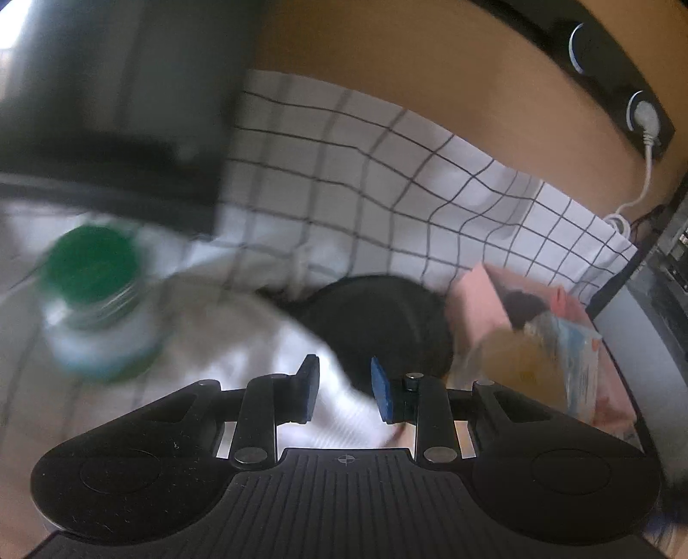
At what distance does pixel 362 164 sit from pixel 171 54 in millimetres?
198

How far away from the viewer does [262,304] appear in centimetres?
23.9

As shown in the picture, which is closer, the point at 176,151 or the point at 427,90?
the point at 176,151

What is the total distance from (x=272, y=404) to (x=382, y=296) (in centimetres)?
18.0

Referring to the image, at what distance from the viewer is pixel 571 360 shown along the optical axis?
253 mm

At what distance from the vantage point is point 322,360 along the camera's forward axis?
0.219 meters

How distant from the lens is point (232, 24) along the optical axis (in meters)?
0.100

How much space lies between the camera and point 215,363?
0.208 meters

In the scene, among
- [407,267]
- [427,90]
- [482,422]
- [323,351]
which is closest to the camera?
[482,422]

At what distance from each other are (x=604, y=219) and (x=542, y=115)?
201 millimetres

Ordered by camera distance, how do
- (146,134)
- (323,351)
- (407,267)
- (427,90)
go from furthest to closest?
(407,267)
(427,90)
(323,351)
(146,134)

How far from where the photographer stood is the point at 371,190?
0.940 ft

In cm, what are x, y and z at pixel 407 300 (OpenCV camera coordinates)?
(5.0, 1.3, 25.8)

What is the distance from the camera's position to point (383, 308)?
0.249 m

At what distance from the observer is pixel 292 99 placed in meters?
0.223

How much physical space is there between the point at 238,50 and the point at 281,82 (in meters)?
0.112

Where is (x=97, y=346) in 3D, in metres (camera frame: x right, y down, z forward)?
(-0.132, 0.033, 0.130)

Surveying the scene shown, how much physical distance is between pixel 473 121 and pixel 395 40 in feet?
0.374

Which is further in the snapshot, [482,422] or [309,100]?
[309,100]

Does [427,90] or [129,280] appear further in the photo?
[427,90]

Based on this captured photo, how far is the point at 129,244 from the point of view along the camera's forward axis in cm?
14.9

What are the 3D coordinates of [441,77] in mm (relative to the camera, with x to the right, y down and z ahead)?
(88, -191, 241)

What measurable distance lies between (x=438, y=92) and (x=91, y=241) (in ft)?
0.988
